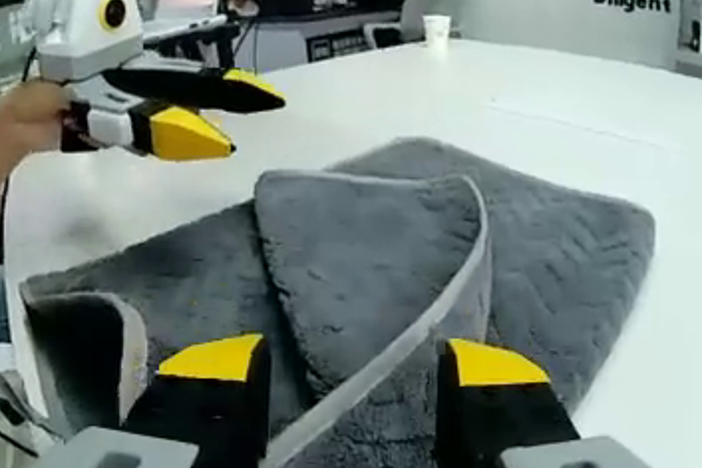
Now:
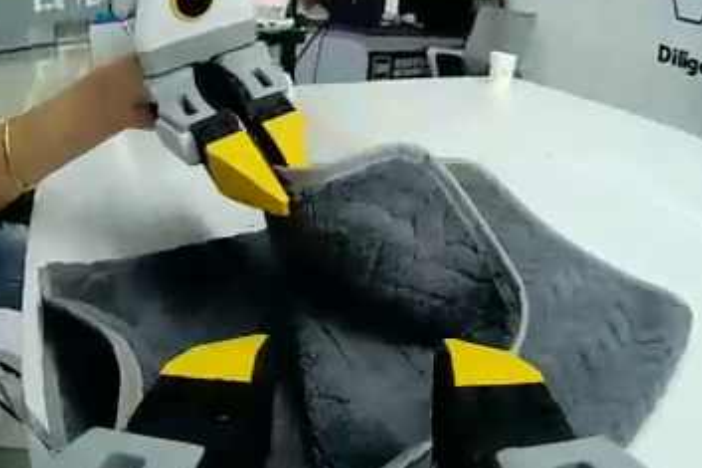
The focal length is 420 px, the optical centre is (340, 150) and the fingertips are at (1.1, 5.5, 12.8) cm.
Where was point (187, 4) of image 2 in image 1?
[110, 17]
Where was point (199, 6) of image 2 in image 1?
[118, 17]
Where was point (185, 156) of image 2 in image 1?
[128, 139]
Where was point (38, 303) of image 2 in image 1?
[24, 315]
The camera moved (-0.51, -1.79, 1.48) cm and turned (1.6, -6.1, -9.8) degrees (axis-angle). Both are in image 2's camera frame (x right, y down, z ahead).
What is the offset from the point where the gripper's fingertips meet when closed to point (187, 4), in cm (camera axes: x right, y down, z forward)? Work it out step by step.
Match in image 1: (110, 17)
Lens distortion: too large to triangulate
Estimated depth: about 22.5 cm
Right of the camera: about -9.0 cm
Down from the camera: about -8.6 cm
Offset = (right, down, depth) - fingertips = (-9.0, -8.6, 22.5) - (1.1, 5.5, 12.8) = (-10.1, -14.1, 9.7) cm
Between the fingers? no
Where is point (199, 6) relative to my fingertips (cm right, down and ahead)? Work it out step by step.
Match in image 1: (118, 17)
Lens distortion: too large to triangulate
Estimated depth: about 23.0 cm
Right of the camera: about -8.4 cm
Down from the camera: about -8.6 cm
Offset = (right, down, depth) - fingertips = (-8.4, -8.6, 23.0) - (1.1, 5.5, 12.8) = (-9.5, -14.1, 10.2) cm
Between the fingers? no
